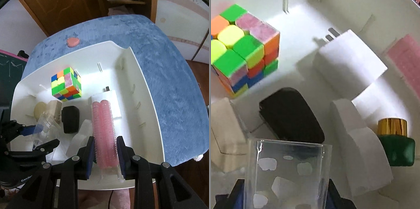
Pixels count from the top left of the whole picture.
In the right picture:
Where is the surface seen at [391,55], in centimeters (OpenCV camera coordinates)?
(5.5, -3.7, 12.0)

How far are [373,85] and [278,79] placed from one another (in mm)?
103

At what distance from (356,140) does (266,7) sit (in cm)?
15.9

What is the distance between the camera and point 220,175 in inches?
5.42

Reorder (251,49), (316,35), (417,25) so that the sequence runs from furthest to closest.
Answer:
(316,35) → (417,25) → (251,49)

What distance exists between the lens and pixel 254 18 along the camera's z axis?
5.04 inches

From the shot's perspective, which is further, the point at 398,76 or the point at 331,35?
the point at 398,76

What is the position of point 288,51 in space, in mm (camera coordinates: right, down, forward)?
(-27, -57, 186)

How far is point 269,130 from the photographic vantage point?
0.159 m

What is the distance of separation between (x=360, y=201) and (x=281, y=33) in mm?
195

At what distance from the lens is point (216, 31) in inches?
4.68

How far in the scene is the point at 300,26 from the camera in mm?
198

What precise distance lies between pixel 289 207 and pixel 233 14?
147mm

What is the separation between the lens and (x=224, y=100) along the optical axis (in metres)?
0.136

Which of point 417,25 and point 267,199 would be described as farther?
point 417,25

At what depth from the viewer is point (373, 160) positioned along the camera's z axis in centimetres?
11.8

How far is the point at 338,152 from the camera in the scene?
0.550 ft
